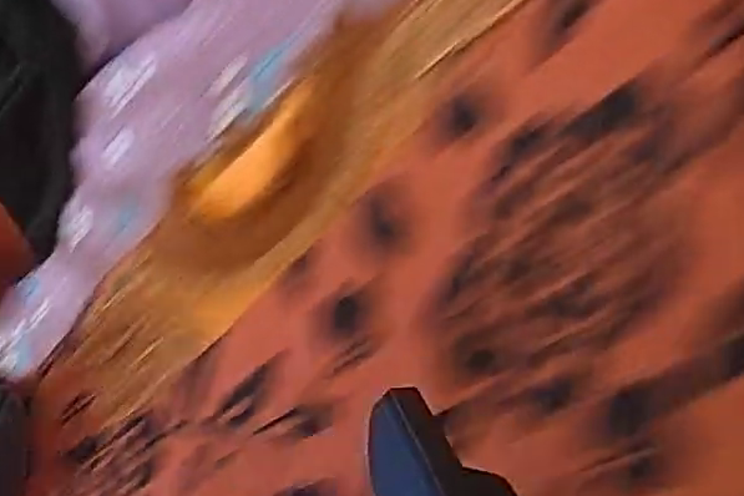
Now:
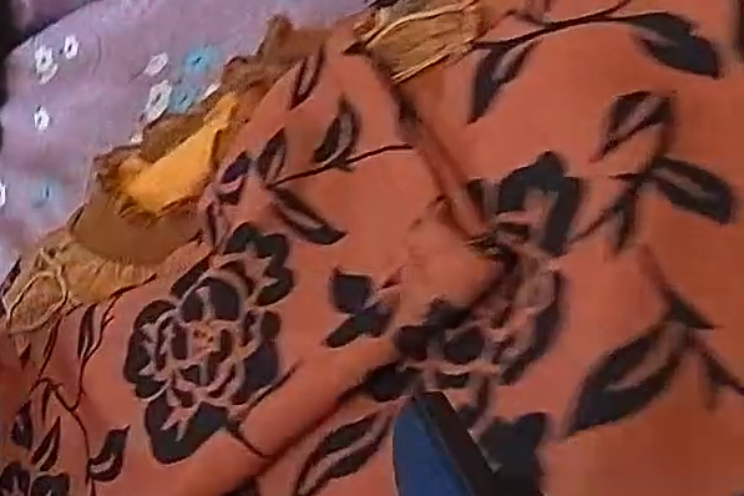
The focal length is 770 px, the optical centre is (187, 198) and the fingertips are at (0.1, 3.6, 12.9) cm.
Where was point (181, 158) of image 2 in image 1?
[251, 161]
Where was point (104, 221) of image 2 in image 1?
[176, 238]
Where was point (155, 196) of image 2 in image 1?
[225, 204]
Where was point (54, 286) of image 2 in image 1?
[129, 309]
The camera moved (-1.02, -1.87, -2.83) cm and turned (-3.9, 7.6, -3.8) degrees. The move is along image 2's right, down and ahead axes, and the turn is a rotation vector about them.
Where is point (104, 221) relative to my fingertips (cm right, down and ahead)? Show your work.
Match in image 1: (176, 238)
Lens distortion: small
Corrected for the turn = (176, 238) rotated by (3.9, -7.6, 3.8) degrees = (72, 181)
Disparity in y = 181 - 221 = -40 px
Pixels from centre = 181 - 198 = -17 px
Depth = (focal length * move down - pixels from centre * move ahead) / disparity = (770 * (-1.87) - (-17) * (-2.83)) / (-40) = (-1439.9 - 48.11) / (-40) = -1488.01 / (-40) = 37.2 cm
Right of the camera = (x - centre x) * depth / focal length = (104 - 187) * 37.2 / 770 = -4.0 cm
Down from the camera = (y - centre y) * depth / focal length = (221 - 198) * 37.2 / 770 = 1.1 cm
Offset = (right, down, depth) - fingertips = (-4.0, 1.1, 37.2) - (0.1, 3.6, 12.9) = (-4.1, -2.5, 24.3) cm
Is that point where the fingertips would close? no
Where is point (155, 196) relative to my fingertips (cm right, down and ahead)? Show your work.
Match in image 1: (225, 204)
Lens distortion: small
Corrected for the turn = (225, 204) rotated by (3.9, -7.6, 3.8) degrees = (124, 151)
Disparity in y = 151 - 196 = -45 px
Pixels from centre = 151 - 198 = -47 px
Depth = (focal length * move down - pixels from centre * move ahead) / disparity = (770 * (-1.87) - (-47) * (-2.83)) / (-45) = (-1439.9 - 133.01) / (-45) = -1572.91 / (-45) = 35.0 cm
Right of the camera = (x - centre x) * depth / focal length = (155 - 187) * 35.0 / 770 = -1.5 cm
Down from the camera = (y - centre y) * depth / focal length = (196 - 198) * 35.0 / 770 = -0.1 cm
Offset = (right, down, depth) - fingertips = (-1.5, -0.1, 35.0) - (0.1, 3.6, 12.9) = (-1.6, -3.7, 22.1) cm
Is that point where the fingertips would close? no
